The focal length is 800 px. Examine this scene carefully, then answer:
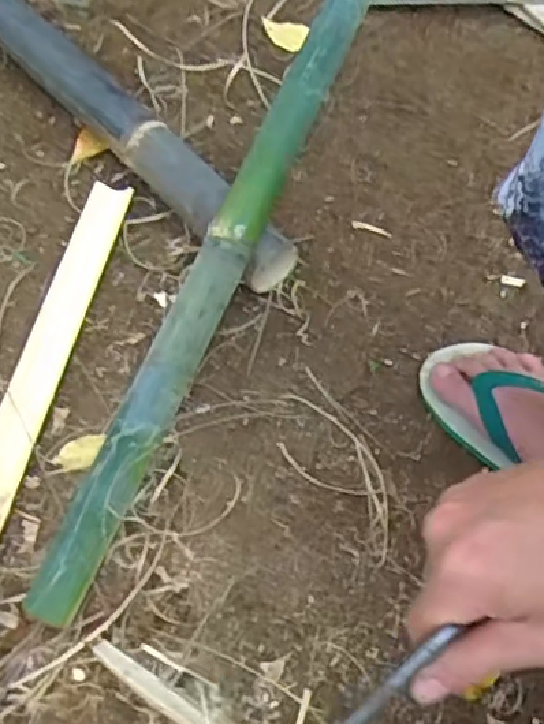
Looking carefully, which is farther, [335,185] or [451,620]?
[335,185]

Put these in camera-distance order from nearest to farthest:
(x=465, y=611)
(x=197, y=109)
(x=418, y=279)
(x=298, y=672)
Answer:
(x=465, y=611) < (x=298, y=672) < (x=418, y=279) < (x=197, y=109)

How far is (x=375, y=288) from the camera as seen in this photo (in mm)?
844

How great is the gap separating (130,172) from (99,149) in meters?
0.058

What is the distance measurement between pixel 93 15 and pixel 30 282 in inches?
16.10

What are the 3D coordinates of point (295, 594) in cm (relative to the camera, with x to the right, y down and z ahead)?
(2.3, 21.0, 71.7)

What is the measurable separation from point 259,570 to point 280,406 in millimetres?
163

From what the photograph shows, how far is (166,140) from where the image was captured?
0.887 m

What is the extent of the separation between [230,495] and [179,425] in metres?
0.085

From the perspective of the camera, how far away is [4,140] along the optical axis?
98.0 centimetres

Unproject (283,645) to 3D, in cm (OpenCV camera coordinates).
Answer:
(1.2, 24.8, 69.6)

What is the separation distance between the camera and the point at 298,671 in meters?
0.684

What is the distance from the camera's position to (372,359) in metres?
0.817

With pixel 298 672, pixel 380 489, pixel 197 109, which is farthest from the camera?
pixel 197 109

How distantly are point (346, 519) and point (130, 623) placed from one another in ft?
0.705

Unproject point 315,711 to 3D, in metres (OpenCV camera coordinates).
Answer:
(0.037, 0.291, 0.662)

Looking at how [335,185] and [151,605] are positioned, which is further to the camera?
[335,185]

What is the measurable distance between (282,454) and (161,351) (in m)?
0.151

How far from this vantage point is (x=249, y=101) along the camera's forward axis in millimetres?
965

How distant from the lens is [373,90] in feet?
3.158

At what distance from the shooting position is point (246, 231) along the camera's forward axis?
2.596 feet

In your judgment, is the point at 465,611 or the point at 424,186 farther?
the point at 424,186

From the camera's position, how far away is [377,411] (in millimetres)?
791
